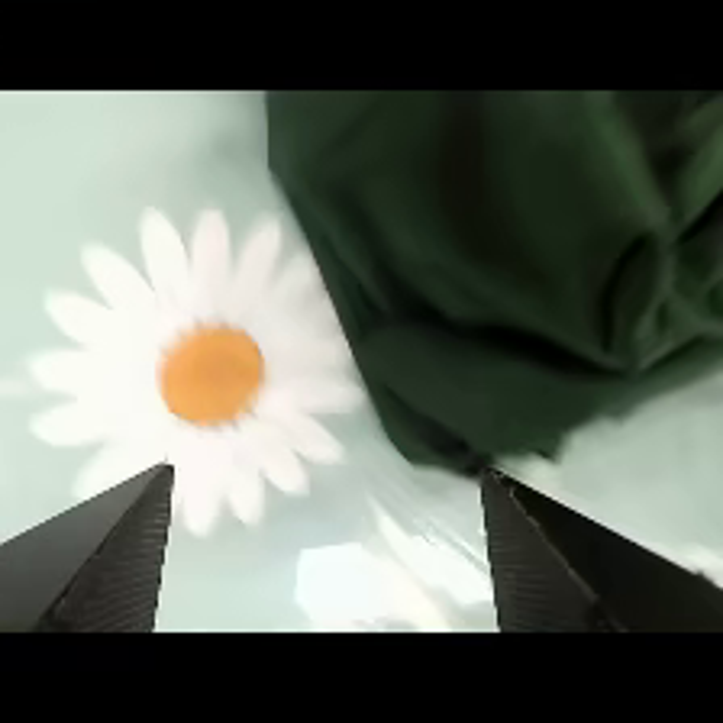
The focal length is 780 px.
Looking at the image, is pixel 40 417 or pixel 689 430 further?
pixel 689 430

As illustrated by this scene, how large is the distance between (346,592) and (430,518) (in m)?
0.047

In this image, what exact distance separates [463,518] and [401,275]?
0.373 ft

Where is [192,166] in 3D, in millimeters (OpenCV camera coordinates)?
(-49, -70, 263)

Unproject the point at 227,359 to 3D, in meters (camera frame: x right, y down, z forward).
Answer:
(-0.039, -0.005, 0.279)

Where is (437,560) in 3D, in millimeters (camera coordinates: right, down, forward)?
(43, 80, 334)

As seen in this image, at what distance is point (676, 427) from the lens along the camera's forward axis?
14.83 inches

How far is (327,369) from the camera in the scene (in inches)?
11.62

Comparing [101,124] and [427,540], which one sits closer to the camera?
[101,124]

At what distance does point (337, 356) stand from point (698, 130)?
0.562 ft

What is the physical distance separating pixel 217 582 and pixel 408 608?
0.288 feet

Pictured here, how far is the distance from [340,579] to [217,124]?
0.182 m

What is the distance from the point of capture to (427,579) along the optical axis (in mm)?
334

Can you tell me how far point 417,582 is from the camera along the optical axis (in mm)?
332

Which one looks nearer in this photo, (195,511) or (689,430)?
(195,511)

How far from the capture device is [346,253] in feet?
0.918

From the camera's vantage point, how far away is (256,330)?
11.07 inches

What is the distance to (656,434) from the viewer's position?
372 mm

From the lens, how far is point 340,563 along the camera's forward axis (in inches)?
12.38

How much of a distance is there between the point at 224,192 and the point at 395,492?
138 millimetres

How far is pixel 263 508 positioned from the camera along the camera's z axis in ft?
0.970
